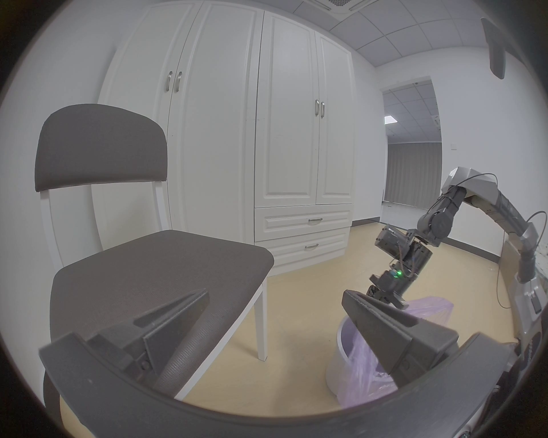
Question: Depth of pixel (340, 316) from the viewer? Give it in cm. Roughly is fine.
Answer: 58 cm.

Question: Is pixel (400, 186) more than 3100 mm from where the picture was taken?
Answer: yes

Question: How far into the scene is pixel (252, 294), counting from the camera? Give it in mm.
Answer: Estimated at 207 mm.

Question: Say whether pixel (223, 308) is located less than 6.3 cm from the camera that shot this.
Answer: no

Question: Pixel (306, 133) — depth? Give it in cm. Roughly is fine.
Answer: The camera is 76 cm from pixel (306, 133).

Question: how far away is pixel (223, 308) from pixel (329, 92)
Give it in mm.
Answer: Roughly 1198 mm in a straight line.

